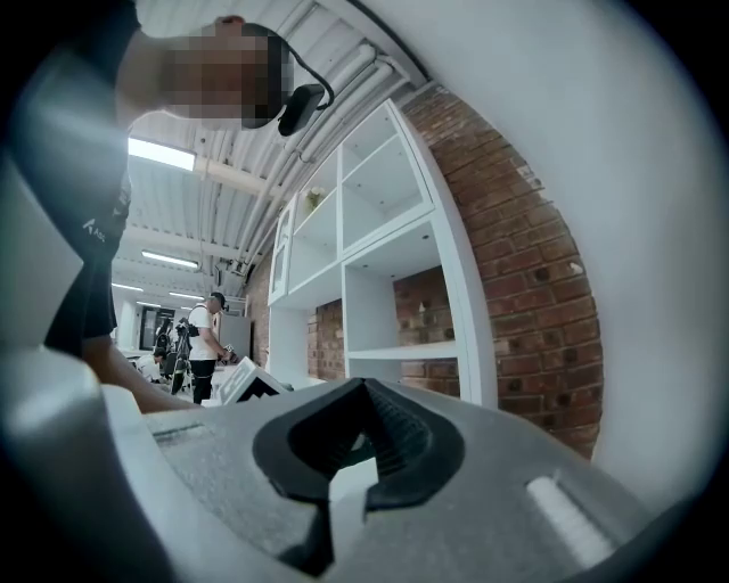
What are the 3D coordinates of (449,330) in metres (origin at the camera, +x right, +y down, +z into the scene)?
(0.291, 0.143, 0.552)

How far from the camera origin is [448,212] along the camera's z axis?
1.049 ft

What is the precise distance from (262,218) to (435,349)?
2.768 meters

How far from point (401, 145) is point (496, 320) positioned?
2.065ft

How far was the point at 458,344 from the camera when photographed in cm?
24.1

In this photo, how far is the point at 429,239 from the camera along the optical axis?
1.245 ft

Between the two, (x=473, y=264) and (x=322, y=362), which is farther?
(x=322, y=362)

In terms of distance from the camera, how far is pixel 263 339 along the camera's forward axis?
2.167 meters

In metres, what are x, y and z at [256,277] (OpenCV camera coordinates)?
(-2.119, -0.241, 3.045)

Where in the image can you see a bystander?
(205, 341)

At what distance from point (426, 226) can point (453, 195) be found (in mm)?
441

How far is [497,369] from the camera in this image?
1.369ft

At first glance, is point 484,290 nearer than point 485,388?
No

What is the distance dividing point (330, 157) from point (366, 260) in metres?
0.692

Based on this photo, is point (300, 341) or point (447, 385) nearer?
point (447, 385)

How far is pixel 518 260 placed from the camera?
0.425 metres

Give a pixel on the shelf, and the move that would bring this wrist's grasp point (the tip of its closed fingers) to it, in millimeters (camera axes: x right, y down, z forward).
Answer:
(393, 341), offset (103, 122, 459)

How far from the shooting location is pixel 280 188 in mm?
1601

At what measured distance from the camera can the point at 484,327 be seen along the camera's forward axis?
30.7cm

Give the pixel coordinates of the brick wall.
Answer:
(513, 261)
